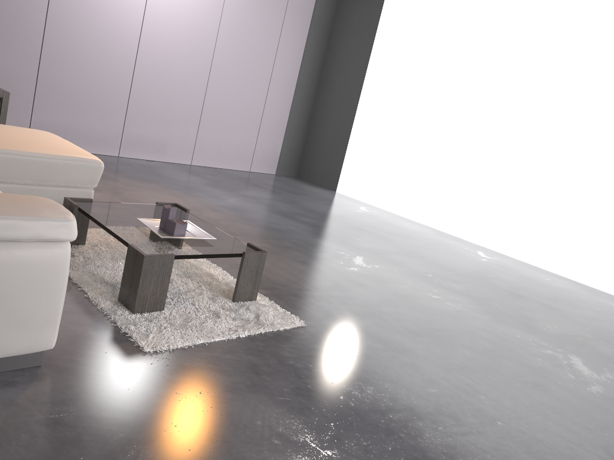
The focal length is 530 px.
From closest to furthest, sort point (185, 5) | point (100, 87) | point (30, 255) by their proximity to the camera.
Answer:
point (30, 255)
point (100, 87)
point (185, 5)

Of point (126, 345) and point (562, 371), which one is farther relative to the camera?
point (562, 371)

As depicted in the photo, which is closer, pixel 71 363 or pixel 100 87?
pixel 71 363

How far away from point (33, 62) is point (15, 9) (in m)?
0.50

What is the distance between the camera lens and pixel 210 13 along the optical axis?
651cm

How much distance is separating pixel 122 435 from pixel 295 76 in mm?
6710

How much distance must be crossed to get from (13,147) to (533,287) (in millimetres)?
4229

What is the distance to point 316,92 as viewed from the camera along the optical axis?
8.15m

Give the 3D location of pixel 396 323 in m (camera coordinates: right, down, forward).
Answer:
(0.50, 0.67, 3.00)

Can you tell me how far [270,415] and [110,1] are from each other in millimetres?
5188

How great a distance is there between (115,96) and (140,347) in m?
4.57

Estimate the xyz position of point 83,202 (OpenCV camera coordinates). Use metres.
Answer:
(-1.21, -0.01, 2.87)

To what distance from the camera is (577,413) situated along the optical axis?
7.91 feet

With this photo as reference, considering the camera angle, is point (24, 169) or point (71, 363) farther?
point (24, 169)

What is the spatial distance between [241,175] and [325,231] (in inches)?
100

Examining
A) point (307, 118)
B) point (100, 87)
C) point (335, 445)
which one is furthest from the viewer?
point (307, 118)

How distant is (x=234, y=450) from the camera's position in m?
1.60

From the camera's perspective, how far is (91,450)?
1452 millimetres

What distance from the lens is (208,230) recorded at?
2.93 meters

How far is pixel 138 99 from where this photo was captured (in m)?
6.18

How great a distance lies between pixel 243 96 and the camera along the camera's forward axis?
720 centimetres

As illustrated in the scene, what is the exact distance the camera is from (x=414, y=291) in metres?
3.71

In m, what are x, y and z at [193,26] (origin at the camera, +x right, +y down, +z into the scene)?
(-1.37, -2.14, 6.40)
